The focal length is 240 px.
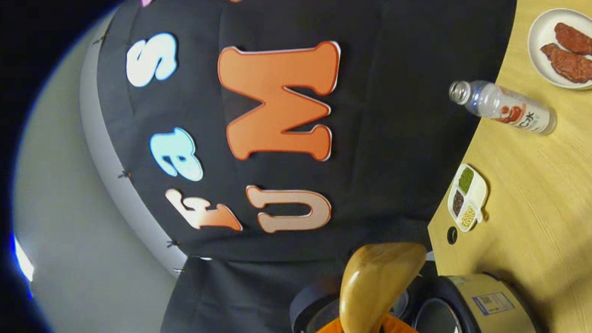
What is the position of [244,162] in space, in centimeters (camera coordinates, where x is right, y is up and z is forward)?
(-16.2, 2.0, 73.5)

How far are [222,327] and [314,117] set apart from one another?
1.149 meters

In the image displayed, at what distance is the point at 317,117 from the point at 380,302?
0.563 metres

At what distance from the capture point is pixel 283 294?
3.313ft

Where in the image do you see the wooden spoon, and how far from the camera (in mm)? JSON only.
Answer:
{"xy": [377, 288], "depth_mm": 79}

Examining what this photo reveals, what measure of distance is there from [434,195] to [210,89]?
794 millimetres

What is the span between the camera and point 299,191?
2.558 ft

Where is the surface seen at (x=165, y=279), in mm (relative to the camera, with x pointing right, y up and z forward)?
(-1214, -970, 1610)

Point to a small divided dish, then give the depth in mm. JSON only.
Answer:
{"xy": [466, 196], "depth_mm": 485}

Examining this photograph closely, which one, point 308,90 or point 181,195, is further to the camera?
point 181,195

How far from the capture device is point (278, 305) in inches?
38.01

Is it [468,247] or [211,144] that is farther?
[211,144]

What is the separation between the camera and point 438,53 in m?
0.415

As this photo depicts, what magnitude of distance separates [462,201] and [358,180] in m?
0.320

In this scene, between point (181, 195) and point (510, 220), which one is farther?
point (181, 195)

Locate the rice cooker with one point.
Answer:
(485,321)

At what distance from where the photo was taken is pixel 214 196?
86.6 centimetres

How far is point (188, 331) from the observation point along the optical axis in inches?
34.54

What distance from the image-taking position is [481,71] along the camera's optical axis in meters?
0.403

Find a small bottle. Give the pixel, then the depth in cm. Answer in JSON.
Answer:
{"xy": [504, 106], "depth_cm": 22.5}

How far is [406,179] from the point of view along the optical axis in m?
0.676
